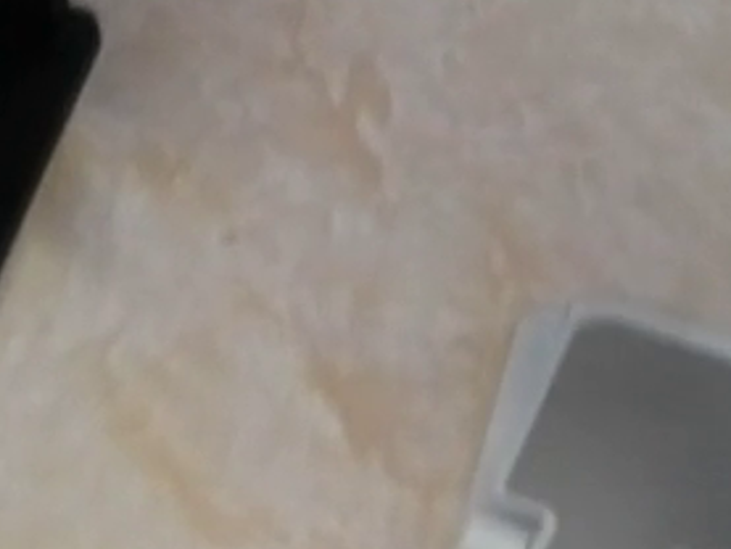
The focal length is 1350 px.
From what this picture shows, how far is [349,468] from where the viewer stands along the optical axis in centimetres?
37.9

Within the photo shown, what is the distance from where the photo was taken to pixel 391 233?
0.412 metres

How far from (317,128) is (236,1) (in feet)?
0.184

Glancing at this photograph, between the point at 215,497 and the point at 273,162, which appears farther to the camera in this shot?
the point at 273,162

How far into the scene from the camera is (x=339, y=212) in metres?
0.413

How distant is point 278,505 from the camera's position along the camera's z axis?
372mm

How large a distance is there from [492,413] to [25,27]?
0.189 m

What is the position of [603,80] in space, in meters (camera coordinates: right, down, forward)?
(0.080, -0.065, 0.445)

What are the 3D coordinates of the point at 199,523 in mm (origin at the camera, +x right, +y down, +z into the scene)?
(-45, 69, 367)

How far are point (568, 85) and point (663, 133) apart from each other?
0.035m

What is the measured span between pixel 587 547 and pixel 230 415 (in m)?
0.110

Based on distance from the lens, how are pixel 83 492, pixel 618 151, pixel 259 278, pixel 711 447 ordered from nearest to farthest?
pixel 711 447
pixel 83 492
pixel 259 278
pixel 618 151

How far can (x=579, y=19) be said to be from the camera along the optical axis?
0.455 metres

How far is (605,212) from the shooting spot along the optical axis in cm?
42.3

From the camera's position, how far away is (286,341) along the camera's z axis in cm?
39.3

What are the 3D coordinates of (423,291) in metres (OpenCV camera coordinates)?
(0.017, 0.005, 0.404)

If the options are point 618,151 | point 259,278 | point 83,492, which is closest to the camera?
point 83,492

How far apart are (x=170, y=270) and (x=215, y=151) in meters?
0.043

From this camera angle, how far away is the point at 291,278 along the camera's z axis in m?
0.402

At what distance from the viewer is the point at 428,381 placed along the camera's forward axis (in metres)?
0.392

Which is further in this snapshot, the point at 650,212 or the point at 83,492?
the point at 650,212

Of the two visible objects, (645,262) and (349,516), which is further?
(645,262)

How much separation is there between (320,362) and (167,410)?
0.046m
